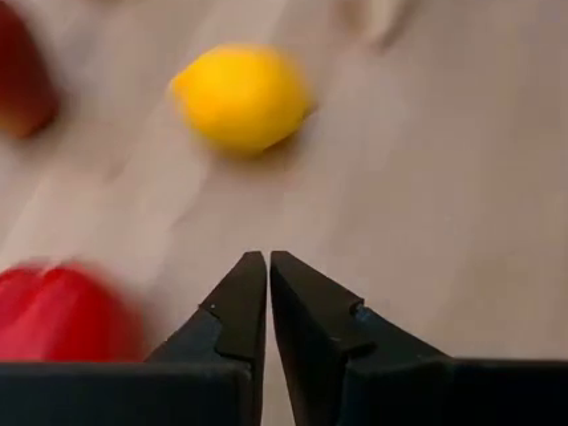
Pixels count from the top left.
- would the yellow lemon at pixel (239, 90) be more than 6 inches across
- nope
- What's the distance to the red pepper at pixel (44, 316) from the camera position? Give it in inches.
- approx. 6.6 inches
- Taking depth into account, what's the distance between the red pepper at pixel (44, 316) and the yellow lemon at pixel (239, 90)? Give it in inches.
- approx. 5.3 inches
